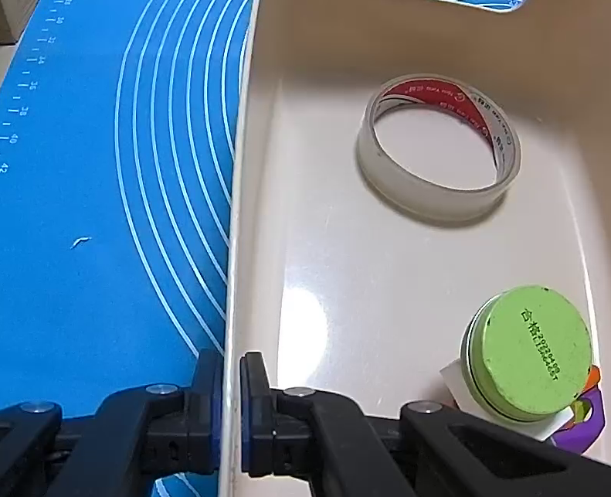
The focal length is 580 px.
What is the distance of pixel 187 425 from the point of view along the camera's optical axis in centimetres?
10.1

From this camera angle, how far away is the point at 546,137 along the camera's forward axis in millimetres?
322

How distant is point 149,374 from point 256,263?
0.220ft

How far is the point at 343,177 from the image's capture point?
11.45 inches

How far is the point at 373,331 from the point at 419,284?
0.112 feet

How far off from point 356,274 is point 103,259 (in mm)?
117

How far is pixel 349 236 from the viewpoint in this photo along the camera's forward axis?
0.275 metres

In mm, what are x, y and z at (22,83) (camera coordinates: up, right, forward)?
(96, -162, 295)

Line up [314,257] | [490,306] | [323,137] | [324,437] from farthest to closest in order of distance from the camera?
[323,137], [314,257], [490,306], [324,437]

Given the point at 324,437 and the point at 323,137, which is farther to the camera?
the point at 323,137

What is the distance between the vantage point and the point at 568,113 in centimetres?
31.4

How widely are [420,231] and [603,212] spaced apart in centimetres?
10.9

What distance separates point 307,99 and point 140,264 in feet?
0.421

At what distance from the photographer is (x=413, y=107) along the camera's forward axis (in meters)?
0.317

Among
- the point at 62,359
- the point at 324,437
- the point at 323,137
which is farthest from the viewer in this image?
the point at 323,137

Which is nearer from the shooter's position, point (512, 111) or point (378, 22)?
point (378, 22)

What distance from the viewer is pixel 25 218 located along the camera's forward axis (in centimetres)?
25.6

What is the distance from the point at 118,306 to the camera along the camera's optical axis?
244 mm

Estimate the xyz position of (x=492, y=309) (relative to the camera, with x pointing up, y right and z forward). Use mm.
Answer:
(-22, 66, 195)

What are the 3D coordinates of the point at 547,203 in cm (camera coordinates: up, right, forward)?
(2.4, 13.6, 30.2)

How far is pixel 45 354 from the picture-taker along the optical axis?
0.228 metres

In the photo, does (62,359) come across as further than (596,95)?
No

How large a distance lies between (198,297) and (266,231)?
4.3cm
